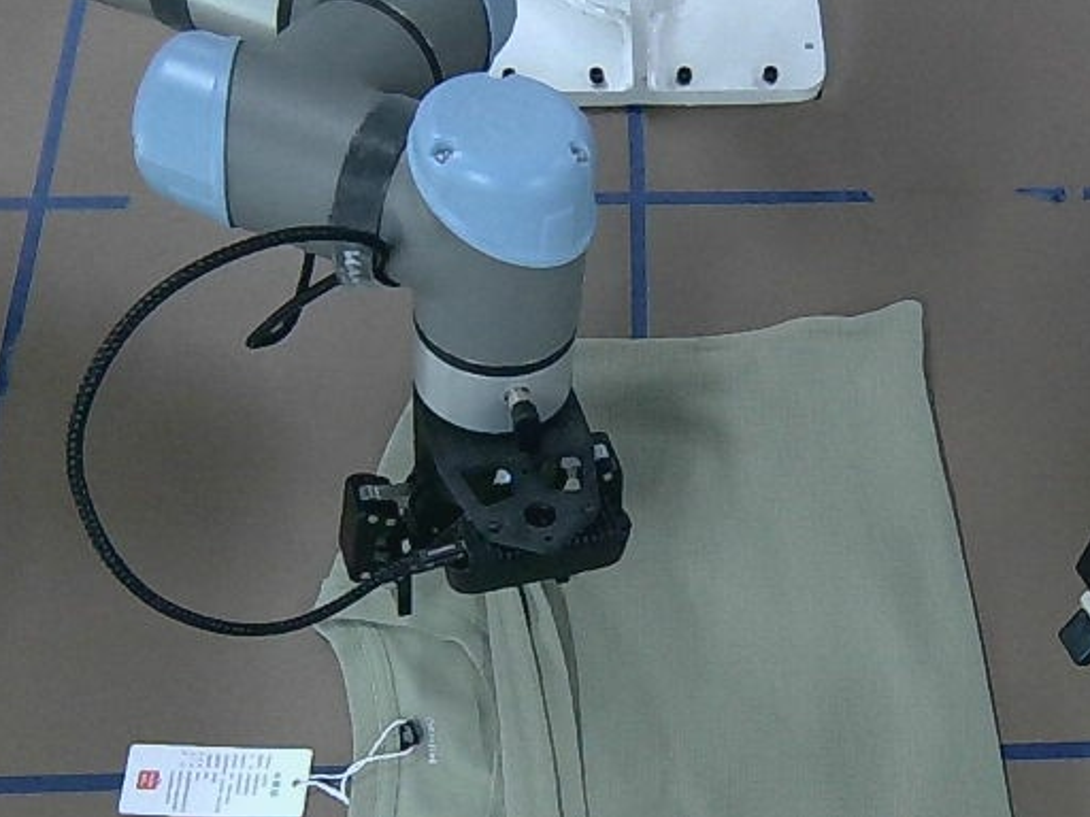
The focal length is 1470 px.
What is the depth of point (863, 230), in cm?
100.0
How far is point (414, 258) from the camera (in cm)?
61.2
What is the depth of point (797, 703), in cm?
84.4
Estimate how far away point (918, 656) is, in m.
0.857
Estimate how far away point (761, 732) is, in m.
0.835
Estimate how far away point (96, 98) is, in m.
1.013
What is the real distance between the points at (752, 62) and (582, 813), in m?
0.551
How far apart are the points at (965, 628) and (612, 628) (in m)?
0.208
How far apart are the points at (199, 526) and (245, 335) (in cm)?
13.5
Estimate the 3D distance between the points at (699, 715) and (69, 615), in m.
0.372
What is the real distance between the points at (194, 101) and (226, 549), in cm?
34.0
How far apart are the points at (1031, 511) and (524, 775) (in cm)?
35.0
